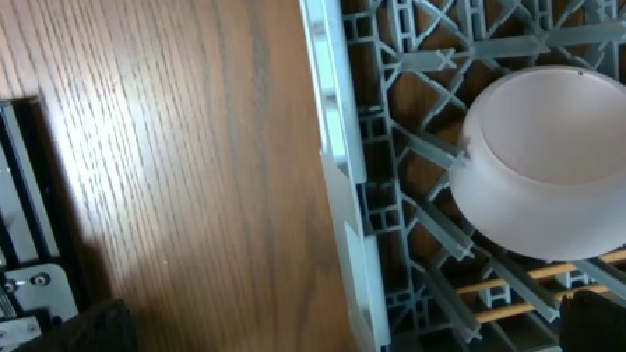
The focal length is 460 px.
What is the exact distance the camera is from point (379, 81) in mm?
303

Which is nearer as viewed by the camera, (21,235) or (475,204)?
(475,204)

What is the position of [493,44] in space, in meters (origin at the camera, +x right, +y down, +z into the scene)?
(0.116, -0.085, 0.282)

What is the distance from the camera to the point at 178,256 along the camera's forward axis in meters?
0.331

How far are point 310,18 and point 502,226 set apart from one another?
0.523 feet

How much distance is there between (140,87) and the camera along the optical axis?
304 mm

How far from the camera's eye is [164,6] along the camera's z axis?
0.294 meters

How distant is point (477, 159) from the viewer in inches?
9.53

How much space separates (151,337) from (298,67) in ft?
0.730

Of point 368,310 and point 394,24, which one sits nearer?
point 368,310

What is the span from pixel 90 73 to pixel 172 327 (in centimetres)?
18.7

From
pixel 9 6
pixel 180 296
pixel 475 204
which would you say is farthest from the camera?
pixel 180 296

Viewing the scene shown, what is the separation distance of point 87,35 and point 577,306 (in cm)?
30.8

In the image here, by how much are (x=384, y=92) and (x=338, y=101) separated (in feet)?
0.306

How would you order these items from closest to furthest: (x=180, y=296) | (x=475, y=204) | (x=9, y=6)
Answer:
(x=475, y=204)
(x=9, y=6)
(x=180, y=296)

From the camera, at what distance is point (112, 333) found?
0.093 metres

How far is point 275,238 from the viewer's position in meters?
0.334

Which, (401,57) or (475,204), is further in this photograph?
(401,57)

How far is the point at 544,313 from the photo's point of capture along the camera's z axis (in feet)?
0.908

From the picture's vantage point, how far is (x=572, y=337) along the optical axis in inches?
3.44

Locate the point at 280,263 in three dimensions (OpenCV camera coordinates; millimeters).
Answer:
(-24, 64, 339)

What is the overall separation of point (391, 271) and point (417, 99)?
0.130 m

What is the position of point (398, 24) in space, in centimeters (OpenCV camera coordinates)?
(5.7, -10.1, 29.6)
